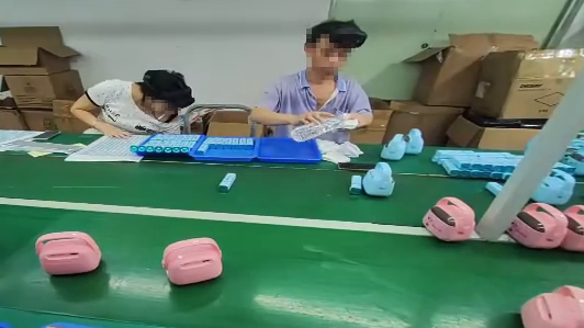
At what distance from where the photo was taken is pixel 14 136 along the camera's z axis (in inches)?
54.80

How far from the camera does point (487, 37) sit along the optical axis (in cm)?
312.1

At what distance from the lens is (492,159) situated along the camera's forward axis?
139.3cm

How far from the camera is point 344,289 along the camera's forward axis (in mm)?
683

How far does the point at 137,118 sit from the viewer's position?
158.9cm

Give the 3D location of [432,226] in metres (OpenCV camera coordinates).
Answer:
(0.341, 0.211, 0.917)

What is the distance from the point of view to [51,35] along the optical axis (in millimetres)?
2752

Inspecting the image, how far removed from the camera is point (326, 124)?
131.4 cm

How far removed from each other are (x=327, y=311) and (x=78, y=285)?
507 millimetres

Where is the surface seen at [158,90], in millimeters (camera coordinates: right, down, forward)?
(-587, -428, 1485)

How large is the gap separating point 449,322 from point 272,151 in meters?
0.98

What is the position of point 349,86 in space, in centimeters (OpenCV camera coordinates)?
(23.9, -45.4, 169.0)

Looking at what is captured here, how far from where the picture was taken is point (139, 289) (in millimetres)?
621

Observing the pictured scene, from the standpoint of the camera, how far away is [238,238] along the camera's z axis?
0.78 m

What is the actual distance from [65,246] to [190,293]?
0.28 meters

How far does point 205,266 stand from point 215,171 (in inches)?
24.40
